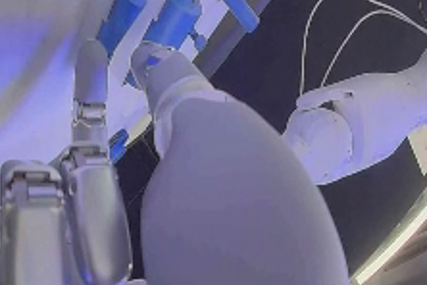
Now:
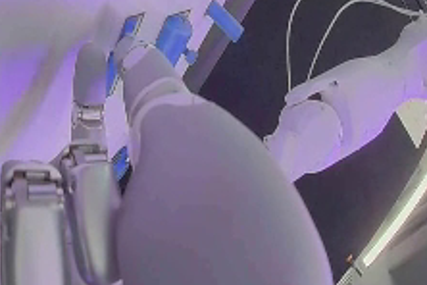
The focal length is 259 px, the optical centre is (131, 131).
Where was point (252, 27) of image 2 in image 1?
[269, 21]
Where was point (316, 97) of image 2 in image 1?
[329, 106]
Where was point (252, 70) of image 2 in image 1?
[265, 66]
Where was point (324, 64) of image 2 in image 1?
[340, 73]
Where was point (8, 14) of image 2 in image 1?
out of view
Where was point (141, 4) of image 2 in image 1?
out of view
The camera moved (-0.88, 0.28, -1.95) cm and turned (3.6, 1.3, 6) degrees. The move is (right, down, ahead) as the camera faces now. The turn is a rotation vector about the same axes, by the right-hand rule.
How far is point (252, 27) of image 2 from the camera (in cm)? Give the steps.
Match in image 1: (269, 21)
Lens distortion: too large to triangulate
Depth by eye ≈ 67.9 cm
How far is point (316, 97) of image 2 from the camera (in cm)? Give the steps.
Match in image 1: (329, 106)
Lens distortion: too large to triangulate
Depth by eye ≈ 31.4 cm
